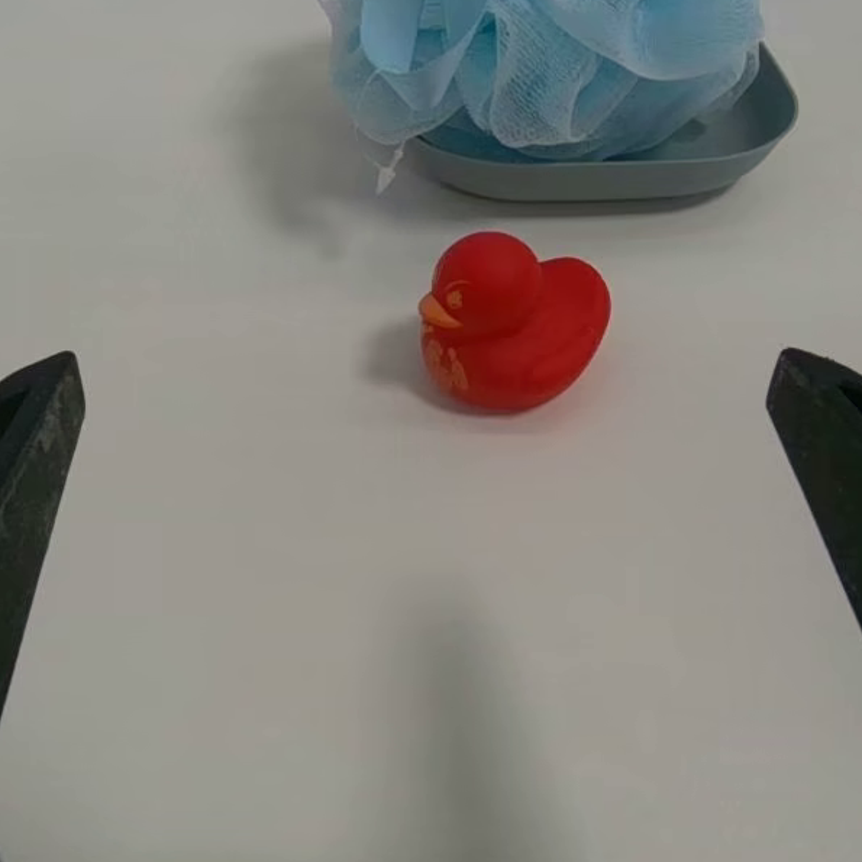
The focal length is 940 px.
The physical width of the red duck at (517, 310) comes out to 44mm.
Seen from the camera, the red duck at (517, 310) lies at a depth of 232mm.
